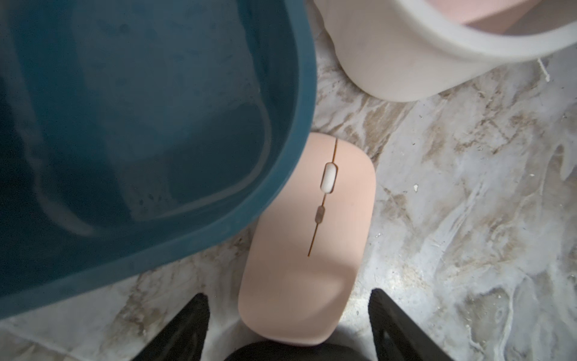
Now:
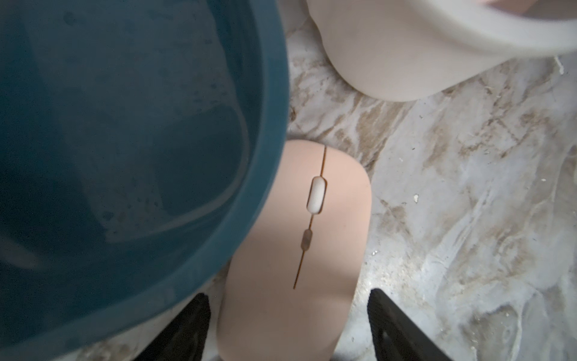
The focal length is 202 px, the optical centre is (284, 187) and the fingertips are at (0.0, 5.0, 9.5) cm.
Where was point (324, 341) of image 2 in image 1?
[331, 310]
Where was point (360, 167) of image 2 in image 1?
[367, 158]
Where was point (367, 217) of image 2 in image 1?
[372, 199]
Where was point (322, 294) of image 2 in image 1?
[331, 264]
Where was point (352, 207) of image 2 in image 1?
[359, 188]
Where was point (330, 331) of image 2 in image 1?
[337, 301]
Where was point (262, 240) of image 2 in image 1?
[282, 210]
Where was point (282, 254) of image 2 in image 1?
[298, 225]
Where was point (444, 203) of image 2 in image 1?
[441, 193]
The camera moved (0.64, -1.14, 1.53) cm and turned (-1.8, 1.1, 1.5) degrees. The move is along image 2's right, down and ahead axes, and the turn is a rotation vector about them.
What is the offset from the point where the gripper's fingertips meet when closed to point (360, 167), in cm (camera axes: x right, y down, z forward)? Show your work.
Match in image 1: (367, 158)
Lens distortion: small
Without the rotation = (367, 158) rotated by (1.8, -1.1, -1.5) degrees = (362, 150)
Disparity in y = 150 - 167 = -17 px
Pixels from centre = 150 - 187 = -37 px
Depth = (focal length × move down - pixels from centre × move ahead) / disparity = (202 × (-1.14) - (-37) × 1.53) / (-17) = (-230.28 - (-56.61)) / (-17) = -173.67 / (-17) = 10.2 cm
Right of the camera = (x - centre x) × depth / focal length = (360 - 284) × 10.2 / 202 = 3.8 cm
Down from the camera = (y - centre y) × depth / focal length = (167 - 187) × 10.2 / 202 = -1.0 cm
Offset = (right, down, depth) - fingertips = (3.8, -1.0, 10.2) - (0.0, 5.0, 9.5) = (3.8, -6.0, 0.7) cm
Is that point where the fingertips would close? no
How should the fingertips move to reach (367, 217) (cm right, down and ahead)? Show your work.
Match in image 1: (372, 199)
Lens distortion: small
Without the rotation = (372, 199) rotated by (1.8, -1.1, -1.5) degrees = (368, 190)
Disparity in y = 190 - 217 = -27 px
Pixels from centre = 190 - 187 = 3 px
Depth = (focal length × move down - pixels from centre × move ahead) / disparity = (202 × (-1.14) - 3 × 1.53) / (-27) = (-230.28 - 4.59) / (-27) = -234.87 / (-27) = 8.7 cm
Right of the camera = (x - centre x) × depth / focal length = (367 - 284) × 8.7 / 202 = 3.6 cm
Down from the camera = (y - centre y) × depth / focal length = (217 - 187) × 8.7 / 202 = 1.3 cm
Offset = (right, down, depth) - fingertips = (3.6, 1.3, 8.7) - (0.0, 5.0, 9.5) = (3.6, -3.7, -0.8) cm
Is that point where the fingertips would close? no
